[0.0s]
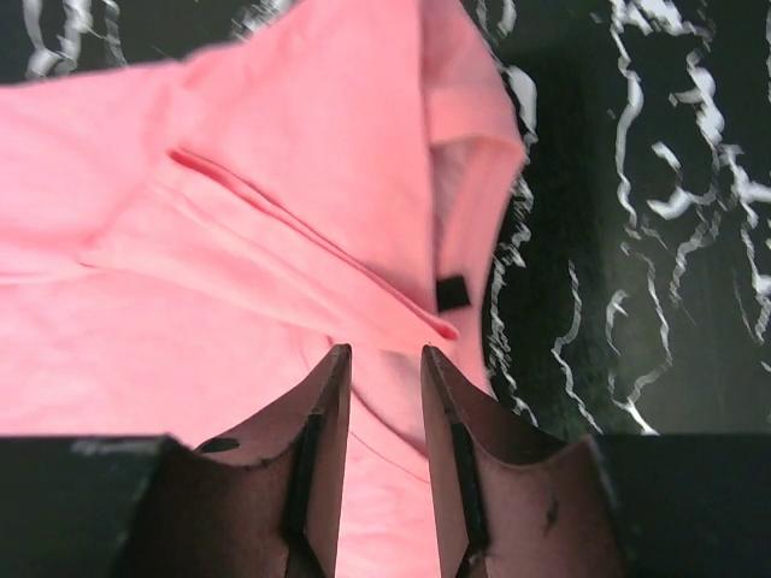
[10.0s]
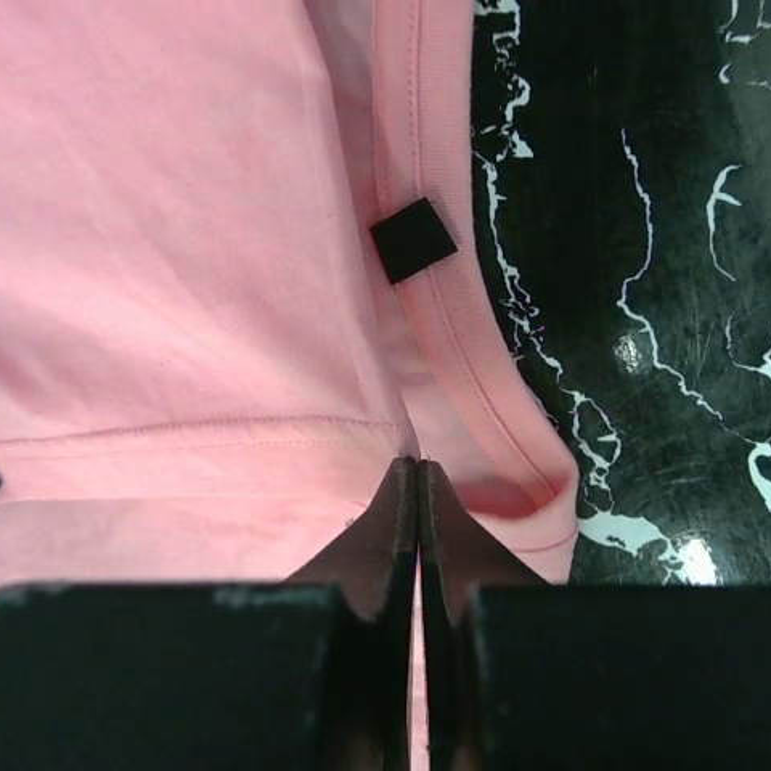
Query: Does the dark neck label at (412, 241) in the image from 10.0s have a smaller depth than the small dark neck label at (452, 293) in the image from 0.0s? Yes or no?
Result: Yes
